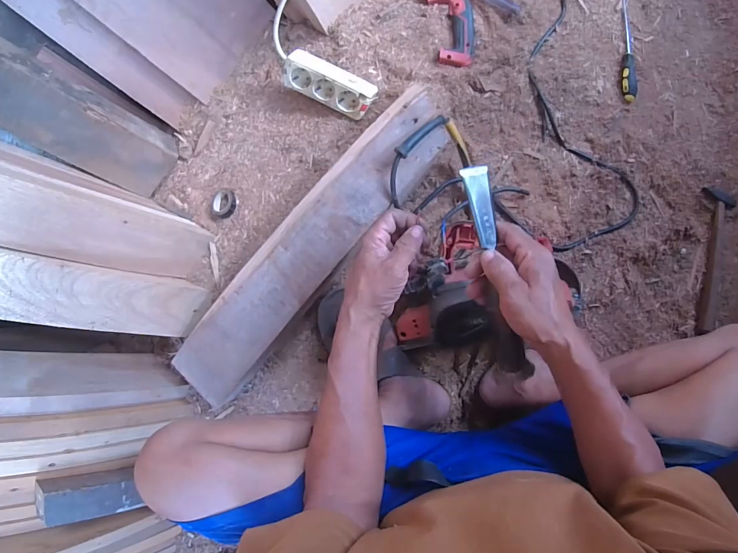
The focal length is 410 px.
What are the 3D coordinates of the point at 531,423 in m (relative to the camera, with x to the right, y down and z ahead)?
(0.215, 0.200, 0.492)

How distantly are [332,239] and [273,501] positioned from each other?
0.352 meters

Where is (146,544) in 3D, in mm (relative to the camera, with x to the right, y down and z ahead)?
(-488, 566, 633)

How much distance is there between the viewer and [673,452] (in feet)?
1.078

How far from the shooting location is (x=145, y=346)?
726 mm

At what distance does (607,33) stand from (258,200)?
732mm

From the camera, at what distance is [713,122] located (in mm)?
546

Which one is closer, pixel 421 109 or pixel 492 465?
pixel 492 465

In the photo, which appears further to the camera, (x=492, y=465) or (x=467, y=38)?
(x=467, y=38)

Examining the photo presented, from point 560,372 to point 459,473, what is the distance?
159 mm

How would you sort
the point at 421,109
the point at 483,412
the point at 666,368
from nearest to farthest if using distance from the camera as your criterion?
the point at 666,368 → the point at 421,109 → the point at 483,412

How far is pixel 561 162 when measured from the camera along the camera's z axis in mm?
611

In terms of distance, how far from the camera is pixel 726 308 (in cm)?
55.6

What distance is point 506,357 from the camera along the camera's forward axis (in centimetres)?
42.1

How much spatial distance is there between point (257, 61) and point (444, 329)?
580mm

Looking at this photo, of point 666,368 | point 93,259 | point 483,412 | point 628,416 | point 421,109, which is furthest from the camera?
point 483,412

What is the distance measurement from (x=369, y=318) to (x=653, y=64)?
2.455ft

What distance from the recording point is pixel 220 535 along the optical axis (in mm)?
373

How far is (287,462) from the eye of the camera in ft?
1.391

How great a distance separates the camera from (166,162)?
2.231 feet

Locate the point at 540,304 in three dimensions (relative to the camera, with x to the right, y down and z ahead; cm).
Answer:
(15.4, 2.6, 34.6)

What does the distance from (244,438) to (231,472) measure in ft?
0.154

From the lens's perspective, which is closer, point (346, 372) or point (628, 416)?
point (628, 416)
